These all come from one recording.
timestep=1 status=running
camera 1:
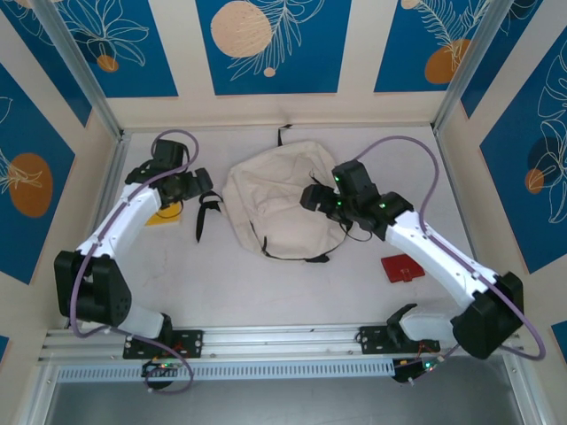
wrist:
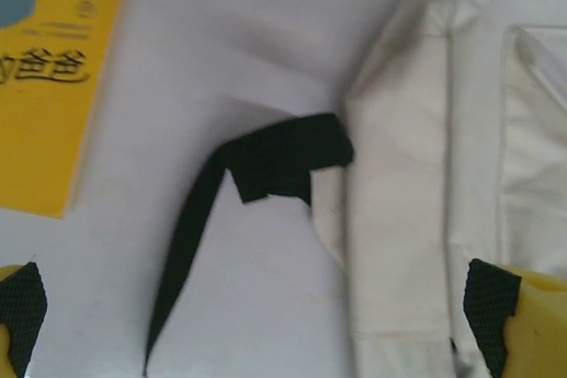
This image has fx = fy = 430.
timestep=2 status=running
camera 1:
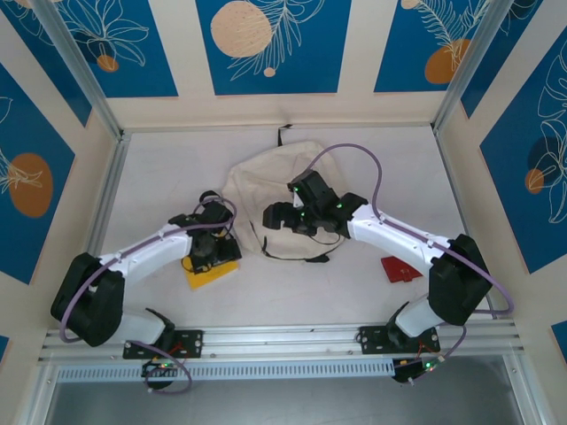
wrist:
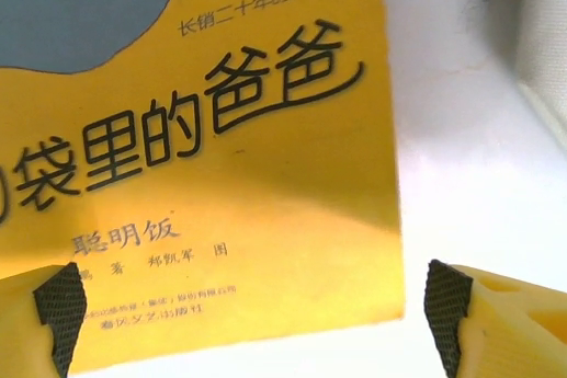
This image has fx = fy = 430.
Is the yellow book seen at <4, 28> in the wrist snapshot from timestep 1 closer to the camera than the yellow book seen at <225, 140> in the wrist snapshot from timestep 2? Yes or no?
no
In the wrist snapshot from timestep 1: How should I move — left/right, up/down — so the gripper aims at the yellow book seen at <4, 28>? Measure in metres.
0.121 m left, 0.024 m up
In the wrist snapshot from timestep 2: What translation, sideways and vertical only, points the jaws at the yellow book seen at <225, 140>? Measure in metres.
0.006 m left, 0.027 m up
